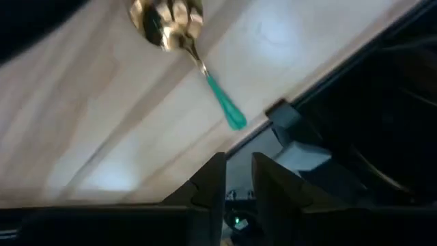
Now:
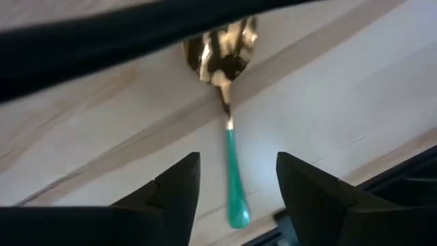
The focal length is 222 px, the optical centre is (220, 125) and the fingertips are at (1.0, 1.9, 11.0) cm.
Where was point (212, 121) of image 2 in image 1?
[190, 72]
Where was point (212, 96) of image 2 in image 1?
[182, 56]
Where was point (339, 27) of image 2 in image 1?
out of view
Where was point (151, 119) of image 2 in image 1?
[142, 88]
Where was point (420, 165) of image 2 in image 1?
[392, 33]
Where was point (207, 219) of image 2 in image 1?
[217, 128]
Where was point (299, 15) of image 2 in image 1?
out of view
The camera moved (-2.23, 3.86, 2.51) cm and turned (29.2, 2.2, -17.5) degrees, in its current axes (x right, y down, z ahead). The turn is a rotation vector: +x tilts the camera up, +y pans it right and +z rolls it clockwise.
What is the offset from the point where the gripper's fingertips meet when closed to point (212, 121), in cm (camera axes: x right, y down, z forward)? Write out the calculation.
Same point in image 1: (190, 72)
Lens distortion: small
Corrected for the turn = (190, 72) rotated by (-29.2, -2.2, 17.5) degrees = (181, 178)
Parallax in y = 178 - 121 = 57 px
Pixels from centre = 178 - 125 = 53 px
Depth = (focal length * move down - pixels from centre * move ahead) / parallax = (222 * 3.86 - 53 * 2.51) / 57 = (856.92 - 133.03) / 57 = 723.89 / 57 = 12.7 cm
Right of the camera = (x - centre x) * depth / focal length = (212 - 220) * 12.7 / 222 = -0.5 cm
Down from the camera = (y - centre y) * depth / focal length = (121 - 125) * 12.7 / 222 = -0.2 cm
Offset = (right, down, depth) - fingertips = (-0.5, -0.2, 12.7) - (1.0, 1.9, 11.0) = (-1.5, -2.1, 1.7) cm
Would closing now pinch that exact spot? no
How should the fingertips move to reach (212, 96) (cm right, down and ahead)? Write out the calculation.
Same point in image 1: (182, 56)
Lens distortion: small
Corrected for the turn = (182, 56) rotated by (-29.2, -2.2, 17.5) degrees = (179, 161)
Parallax in y = 161 - 96 = 65 px
Pixels from centre = 161 - 125 = 36 px
Depth = (focal length * move down - pixels from centre * move ahead) / parallax = (222 * 3.86 - 36 * 2.51) / 65 = (856.92 - 90.36) / 65 = 766.56 / 65 = 11.8 cm
Right of the camera = (x - centre x) * depth / focal length = (212 - 220) * 11.8 / 222 = -0.4 cm
Down from the camera = (y - centre y) * depth / focal length = (96 - 125) * 11.8 / 222 = -1.5 cm
Offset = (right, down, depth) - fingertips = (-0.4, -1.5, 11.8) - (1.0, 1.9, 11.0) = (-1.4, -3.4, 0.8) cm
Would closing now pinch that exact spot? no
